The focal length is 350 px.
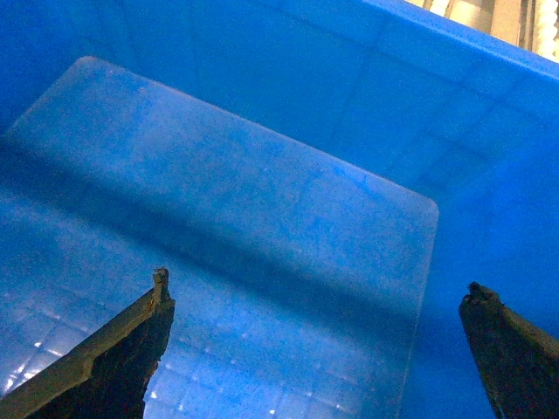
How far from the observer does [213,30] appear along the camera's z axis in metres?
0.266

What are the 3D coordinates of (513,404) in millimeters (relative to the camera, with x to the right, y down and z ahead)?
(52, 43, 79)

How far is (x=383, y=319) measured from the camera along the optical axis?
29.1 centimetres

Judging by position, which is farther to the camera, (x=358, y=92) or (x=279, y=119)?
(x=279, y=119)

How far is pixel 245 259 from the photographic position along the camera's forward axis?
11.63 inches

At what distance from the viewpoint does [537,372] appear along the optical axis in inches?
2.86

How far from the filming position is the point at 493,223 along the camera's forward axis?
0.249m

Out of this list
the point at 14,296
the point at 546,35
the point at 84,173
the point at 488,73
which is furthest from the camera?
the point at 546,35

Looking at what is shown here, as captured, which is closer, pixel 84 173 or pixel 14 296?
pixel 14 296

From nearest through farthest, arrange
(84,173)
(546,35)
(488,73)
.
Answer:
(488,73)
(84,173)
(546,35)

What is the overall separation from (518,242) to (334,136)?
169mm

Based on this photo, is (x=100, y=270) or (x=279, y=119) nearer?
(x=100, y=270)

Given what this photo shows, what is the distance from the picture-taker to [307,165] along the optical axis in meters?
0.337

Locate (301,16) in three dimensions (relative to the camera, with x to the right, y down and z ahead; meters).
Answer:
(0.011, -0.133, 0.230)

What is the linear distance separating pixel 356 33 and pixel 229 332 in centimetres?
23.2

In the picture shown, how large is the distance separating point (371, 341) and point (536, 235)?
0.466 feet

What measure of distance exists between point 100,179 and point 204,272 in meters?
0.125

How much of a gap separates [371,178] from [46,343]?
299mm

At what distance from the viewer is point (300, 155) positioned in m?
0.340

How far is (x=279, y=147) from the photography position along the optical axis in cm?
34.0

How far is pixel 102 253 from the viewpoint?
0.278 meters

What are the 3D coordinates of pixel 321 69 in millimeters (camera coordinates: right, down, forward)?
(27, -110, 259)

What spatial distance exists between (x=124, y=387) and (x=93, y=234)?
0.781 feet
